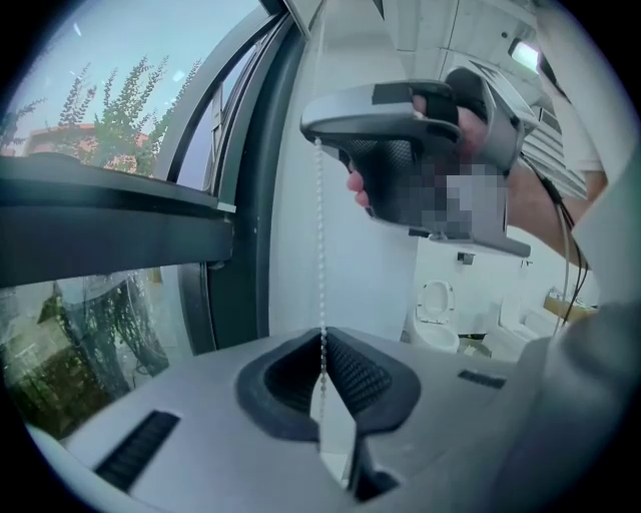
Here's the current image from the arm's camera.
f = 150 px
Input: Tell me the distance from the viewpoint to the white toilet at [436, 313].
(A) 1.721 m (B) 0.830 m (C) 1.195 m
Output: (C) 1.195 m
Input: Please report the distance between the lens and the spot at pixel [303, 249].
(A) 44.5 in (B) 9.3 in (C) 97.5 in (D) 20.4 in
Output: (B) 9.3 in
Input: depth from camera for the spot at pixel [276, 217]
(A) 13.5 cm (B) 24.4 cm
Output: (B) 24.4 cm
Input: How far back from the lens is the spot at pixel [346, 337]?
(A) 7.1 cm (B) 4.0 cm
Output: (A) 7.1 cm
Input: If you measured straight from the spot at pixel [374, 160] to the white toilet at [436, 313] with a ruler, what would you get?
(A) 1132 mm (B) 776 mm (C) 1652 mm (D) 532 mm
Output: (C) 1652 mm
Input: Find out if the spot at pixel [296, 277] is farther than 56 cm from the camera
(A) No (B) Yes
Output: (A) No
